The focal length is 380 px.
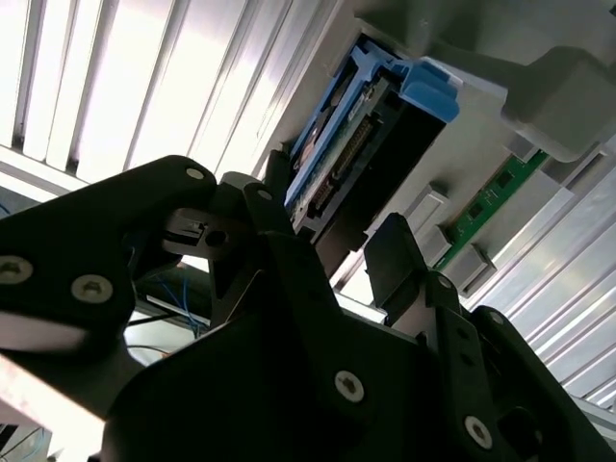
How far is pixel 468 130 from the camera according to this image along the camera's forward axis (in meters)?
0.262

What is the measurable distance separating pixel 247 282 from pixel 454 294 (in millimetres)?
66

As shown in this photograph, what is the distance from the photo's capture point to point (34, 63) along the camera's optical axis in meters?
0.254

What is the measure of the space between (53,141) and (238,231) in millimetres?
250

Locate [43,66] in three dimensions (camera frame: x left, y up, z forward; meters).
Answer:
(0.178, 0.109, 0.254)

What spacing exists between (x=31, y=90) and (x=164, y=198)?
25.0cm

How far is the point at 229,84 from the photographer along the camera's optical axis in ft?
0.847

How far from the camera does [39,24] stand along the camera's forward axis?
0.241m

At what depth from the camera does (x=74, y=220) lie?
0.075m

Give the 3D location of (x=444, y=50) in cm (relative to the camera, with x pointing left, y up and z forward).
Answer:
(-8.0, 10.4, 22.1)

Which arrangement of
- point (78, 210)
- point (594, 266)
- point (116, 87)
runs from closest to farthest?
point (78, 210)
point (116, 87)
point (594, 266)

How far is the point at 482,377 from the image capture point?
8.1 cm

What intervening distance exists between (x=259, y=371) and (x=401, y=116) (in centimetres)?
8.2

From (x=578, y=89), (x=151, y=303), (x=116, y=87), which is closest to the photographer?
(x=578, y=89)

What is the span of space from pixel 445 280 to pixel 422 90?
0.197 ft

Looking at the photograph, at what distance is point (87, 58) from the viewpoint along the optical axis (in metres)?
0.251

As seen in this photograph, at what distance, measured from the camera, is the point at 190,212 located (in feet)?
0.333

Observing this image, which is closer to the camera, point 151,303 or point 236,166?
point 236,166

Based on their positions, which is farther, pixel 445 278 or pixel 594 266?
pixel 594 266

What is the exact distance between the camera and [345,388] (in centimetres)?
6.3

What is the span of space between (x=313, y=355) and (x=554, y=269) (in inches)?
13.42

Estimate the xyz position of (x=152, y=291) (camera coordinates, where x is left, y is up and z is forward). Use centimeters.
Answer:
(53.9, -21.7, 132.3)

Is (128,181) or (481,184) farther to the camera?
(481,184)
